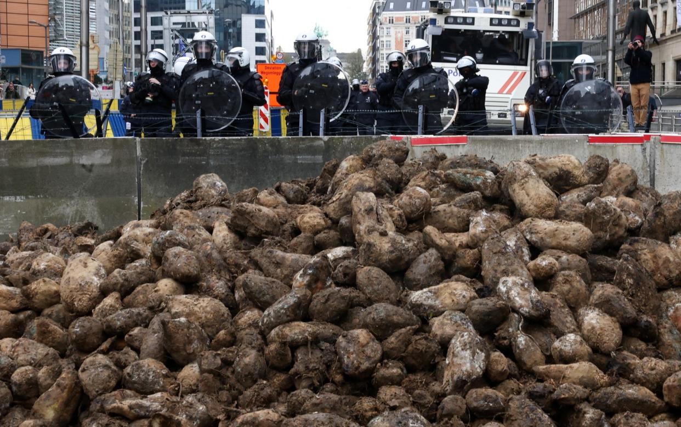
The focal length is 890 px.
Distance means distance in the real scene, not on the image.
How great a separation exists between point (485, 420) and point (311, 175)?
5.53 metres

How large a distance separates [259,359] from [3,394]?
1.64m

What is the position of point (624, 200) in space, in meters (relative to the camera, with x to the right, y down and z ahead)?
(2.38, -0.11, 7.44)

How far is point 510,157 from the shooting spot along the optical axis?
32.8ft

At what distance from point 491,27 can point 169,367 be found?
15628 millimetres

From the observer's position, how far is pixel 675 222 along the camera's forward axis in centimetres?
707

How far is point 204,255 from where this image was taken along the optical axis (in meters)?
7.02

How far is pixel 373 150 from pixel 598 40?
41.6 meters

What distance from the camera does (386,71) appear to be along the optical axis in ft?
47.8

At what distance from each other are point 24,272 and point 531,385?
432cm

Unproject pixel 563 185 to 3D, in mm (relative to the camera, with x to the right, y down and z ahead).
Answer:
(1937, -245, 7719)

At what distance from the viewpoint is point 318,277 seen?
250 inches

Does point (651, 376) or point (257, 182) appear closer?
point (651, 376)

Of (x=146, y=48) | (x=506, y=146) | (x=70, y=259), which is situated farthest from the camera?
(x=146, y=48)

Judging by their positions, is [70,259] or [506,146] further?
[506,146]

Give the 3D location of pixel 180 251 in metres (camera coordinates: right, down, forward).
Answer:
(-1.22, 0.29, 6.79)

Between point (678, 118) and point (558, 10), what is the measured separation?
66262 millimetres

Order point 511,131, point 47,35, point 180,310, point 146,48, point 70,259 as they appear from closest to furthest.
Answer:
point 180,310 → point 70,259 → point 511,131 → point 146,48 → point 47,35

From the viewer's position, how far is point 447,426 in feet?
16.6

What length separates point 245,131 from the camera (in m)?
11.5

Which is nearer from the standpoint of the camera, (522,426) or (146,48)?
(522,426)

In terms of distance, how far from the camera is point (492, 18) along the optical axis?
20.0 meters

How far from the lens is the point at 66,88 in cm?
1208
